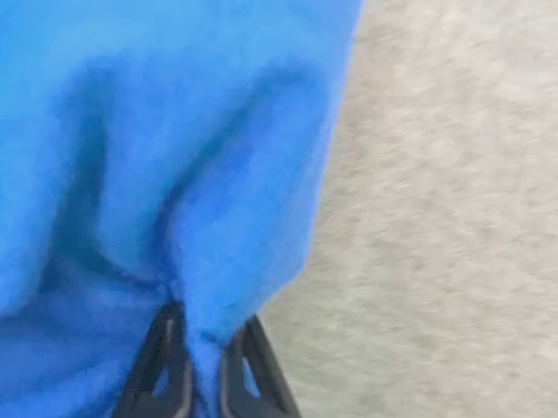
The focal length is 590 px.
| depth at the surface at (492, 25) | 0.18 m |
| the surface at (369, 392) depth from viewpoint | 0.16 m |
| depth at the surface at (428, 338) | 0.16 m |
